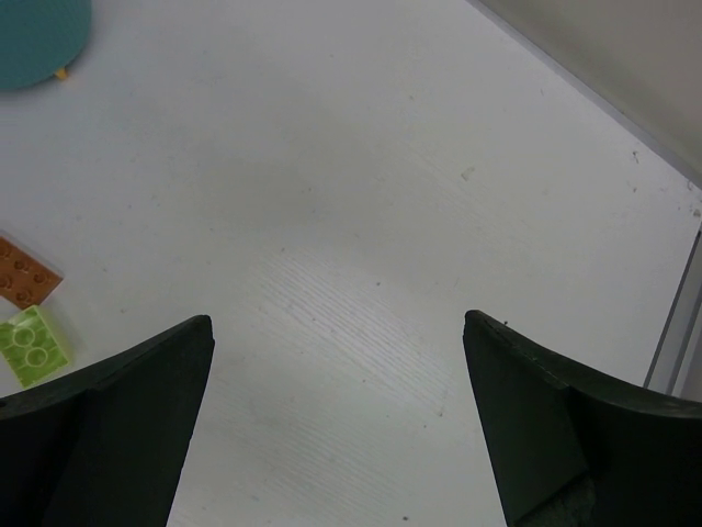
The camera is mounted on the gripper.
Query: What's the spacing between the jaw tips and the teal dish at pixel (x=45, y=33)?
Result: Measured at the fingertips, my distance to the teal dish at pixel (x=45, y=33) is 321 mm.
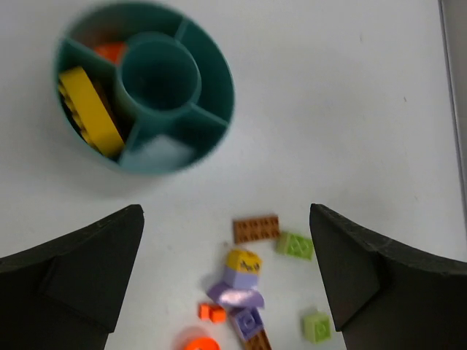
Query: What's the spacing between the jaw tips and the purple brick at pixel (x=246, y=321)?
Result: Measured at the fingertips, my distance to the purple brick at pixel (x=246, y=321) is 255 mm.
